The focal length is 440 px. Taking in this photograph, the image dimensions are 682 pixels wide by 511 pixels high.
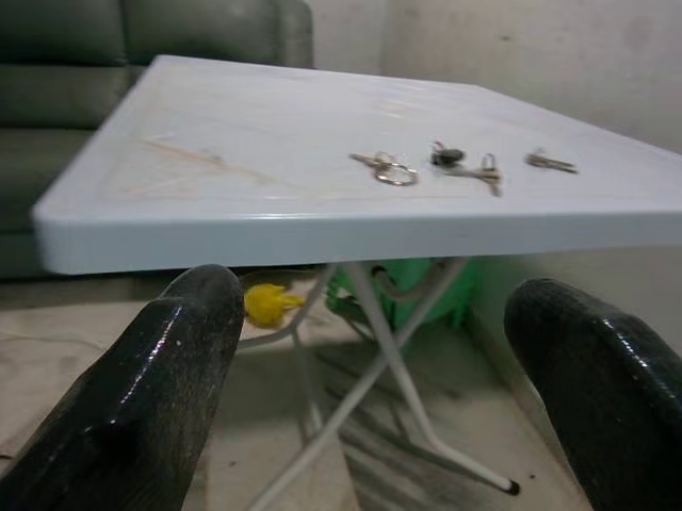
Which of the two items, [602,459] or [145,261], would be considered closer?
[602,459]

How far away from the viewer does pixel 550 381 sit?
0.086 meters

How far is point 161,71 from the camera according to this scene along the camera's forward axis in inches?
30.93

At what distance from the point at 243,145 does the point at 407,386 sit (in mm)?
512

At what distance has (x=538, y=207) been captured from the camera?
1.328 ft

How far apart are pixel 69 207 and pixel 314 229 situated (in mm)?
171

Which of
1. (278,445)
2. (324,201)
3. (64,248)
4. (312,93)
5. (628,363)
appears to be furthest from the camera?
(278,445)

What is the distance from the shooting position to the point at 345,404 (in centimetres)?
80.7

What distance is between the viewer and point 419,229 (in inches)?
14.15

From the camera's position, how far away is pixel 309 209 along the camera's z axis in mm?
345

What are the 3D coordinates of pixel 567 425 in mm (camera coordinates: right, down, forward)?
(41, 32, 80)

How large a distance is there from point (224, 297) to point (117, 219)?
244 millimetres

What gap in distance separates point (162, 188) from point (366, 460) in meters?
0.817

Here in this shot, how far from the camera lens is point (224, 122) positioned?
53.9 cm

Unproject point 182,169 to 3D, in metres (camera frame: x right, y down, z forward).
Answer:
(-0.146, -0.076, 0.387)

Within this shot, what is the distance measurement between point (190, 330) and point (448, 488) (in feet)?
3.310

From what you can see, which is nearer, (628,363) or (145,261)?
(628,363)

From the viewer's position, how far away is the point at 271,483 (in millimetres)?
846

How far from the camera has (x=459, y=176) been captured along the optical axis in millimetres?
456

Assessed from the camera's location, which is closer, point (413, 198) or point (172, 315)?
point (172, 315)

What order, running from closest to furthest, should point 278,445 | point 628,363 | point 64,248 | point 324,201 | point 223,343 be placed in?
point 628,363 < point 223,343 < point 64,248 < point 324,201 < point 278,445

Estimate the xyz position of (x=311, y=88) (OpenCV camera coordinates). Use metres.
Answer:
(-0.063, -0.306, 0.799)

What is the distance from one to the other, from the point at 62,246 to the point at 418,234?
0.259 meters
